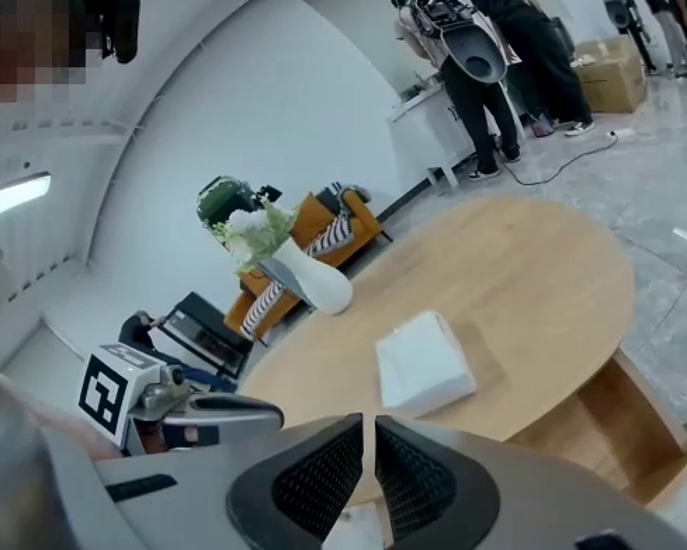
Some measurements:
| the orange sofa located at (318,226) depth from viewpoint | 2006 mm |
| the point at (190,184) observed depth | 1945 mm |
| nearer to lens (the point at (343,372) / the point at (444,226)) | the point at (343,372) |
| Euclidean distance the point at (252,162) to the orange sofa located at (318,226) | 916 mm |
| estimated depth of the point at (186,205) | 2018 mm |
